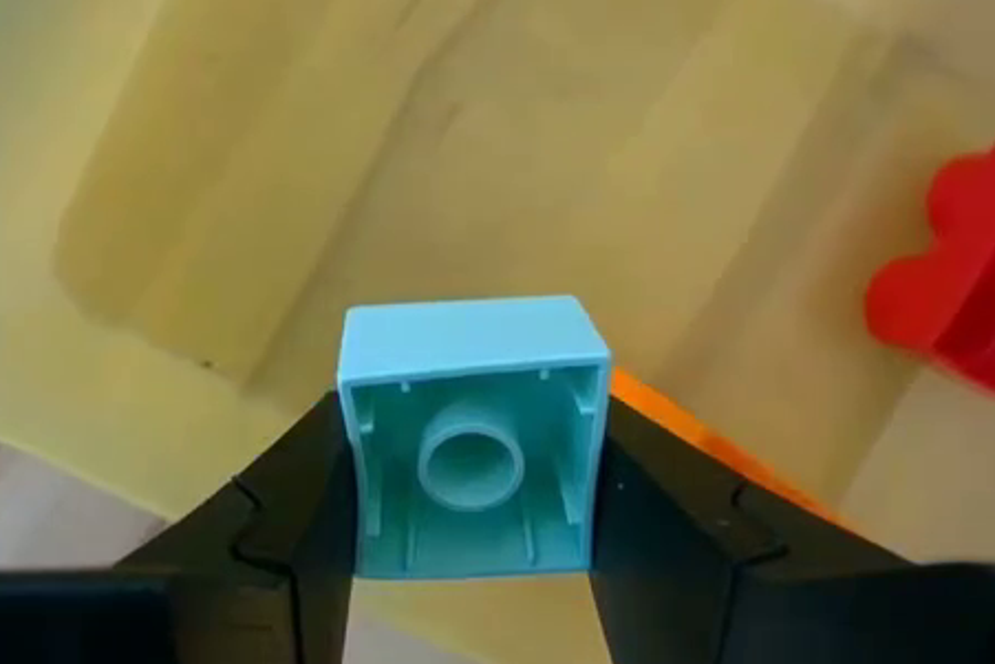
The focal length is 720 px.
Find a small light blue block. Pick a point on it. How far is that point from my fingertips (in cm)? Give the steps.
Where the fingertips would meet: at (467, 418), depth ≈ 11.0 cm
Small light blue block: at (455, 484), depth ≈ 9.3 cm
Forward = object depth - fingertip depth = 9.3 - 11.0 = -1.7 cm
Right of the fingertips ≈ -0.3 cm
Down from the fingertips ≈ 0.6 cm
Distance = sqrt(forward^2 + right^2 + down^2) = sqrt((-1.7)^2 + (-0.3)^2 + 0.6^2) = 1.8 cm
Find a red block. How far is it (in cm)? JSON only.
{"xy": [985, 301], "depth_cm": 16.7}
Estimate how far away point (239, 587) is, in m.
0.05
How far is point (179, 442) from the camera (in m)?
0.21
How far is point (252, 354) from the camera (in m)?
0.20
